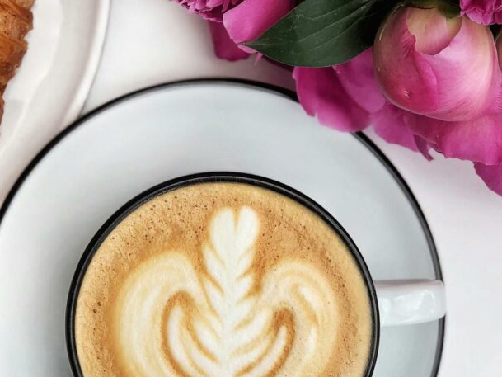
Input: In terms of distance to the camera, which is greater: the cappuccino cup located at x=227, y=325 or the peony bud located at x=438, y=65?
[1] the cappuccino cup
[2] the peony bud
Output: 1
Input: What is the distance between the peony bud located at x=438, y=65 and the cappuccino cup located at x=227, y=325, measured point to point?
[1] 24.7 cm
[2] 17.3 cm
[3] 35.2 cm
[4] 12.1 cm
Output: 4
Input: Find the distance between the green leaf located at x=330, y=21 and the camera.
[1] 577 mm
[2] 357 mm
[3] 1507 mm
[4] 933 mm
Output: 2
